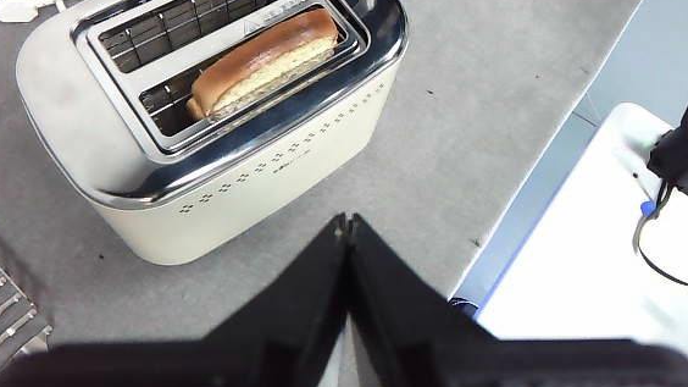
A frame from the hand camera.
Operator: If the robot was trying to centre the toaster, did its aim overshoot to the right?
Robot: yes
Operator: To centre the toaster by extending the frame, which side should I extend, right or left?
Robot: left
